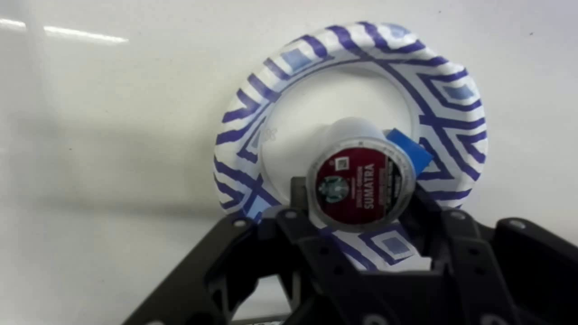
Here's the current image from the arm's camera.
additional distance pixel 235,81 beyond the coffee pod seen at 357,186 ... 4cm.
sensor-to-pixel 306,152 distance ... 20cm.
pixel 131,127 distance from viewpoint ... 19cm.
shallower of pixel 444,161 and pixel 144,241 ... Pixel 444,161.
